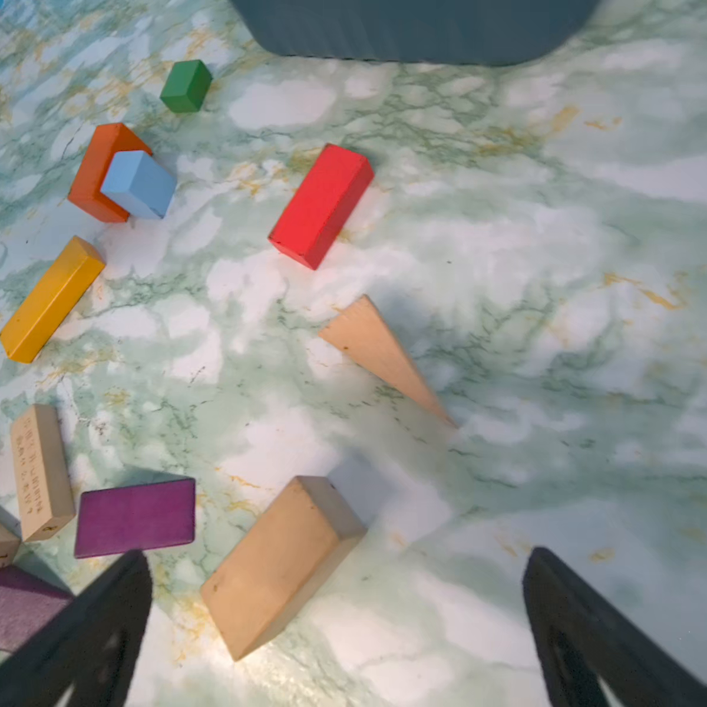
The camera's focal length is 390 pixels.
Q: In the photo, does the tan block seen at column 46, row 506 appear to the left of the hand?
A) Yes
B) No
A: A
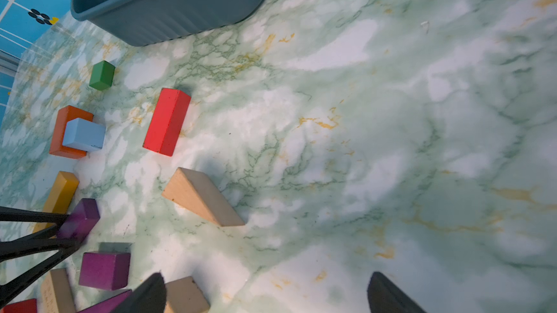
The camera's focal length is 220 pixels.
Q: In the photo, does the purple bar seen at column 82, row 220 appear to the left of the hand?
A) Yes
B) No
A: A
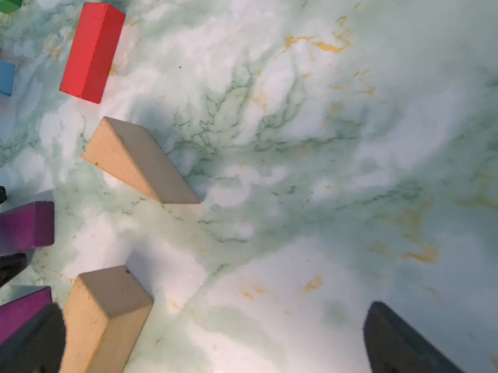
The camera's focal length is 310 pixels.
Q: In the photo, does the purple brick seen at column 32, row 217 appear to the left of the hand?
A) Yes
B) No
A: A
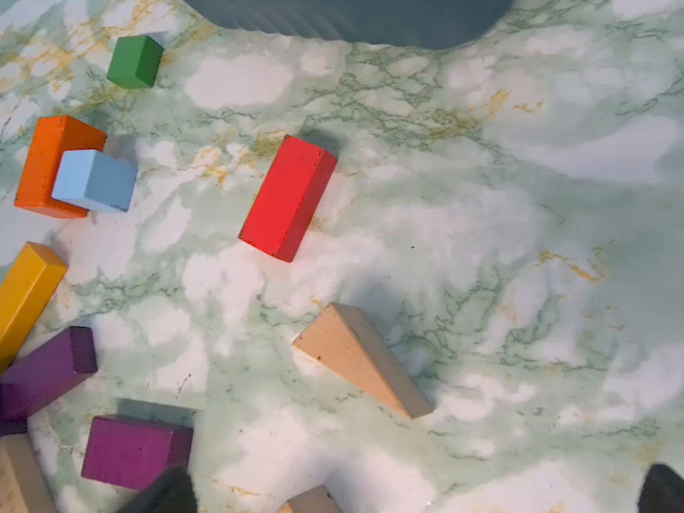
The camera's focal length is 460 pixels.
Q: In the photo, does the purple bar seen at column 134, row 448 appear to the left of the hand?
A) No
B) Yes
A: B
